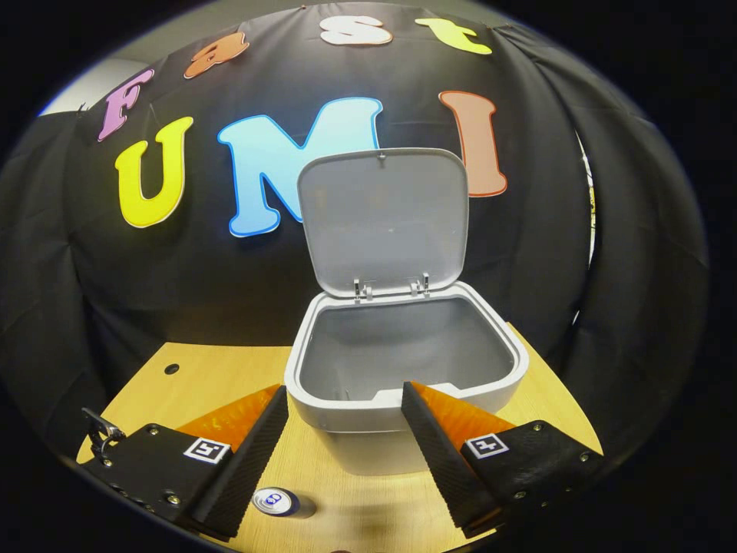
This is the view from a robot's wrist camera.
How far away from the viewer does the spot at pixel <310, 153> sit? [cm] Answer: Close to 38.4 centimeters.
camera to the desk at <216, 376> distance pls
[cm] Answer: Estimated at 43.6 centimeters.
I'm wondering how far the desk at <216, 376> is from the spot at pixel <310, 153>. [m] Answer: approx 0.570 meters
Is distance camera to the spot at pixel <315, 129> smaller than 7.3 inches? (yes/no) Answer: No.
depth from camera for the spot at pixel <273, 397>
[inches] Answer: Around 4.5 inches.
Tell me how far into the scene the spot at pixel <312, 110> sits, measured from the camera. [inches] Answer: I'd estimate 14.1 inches.
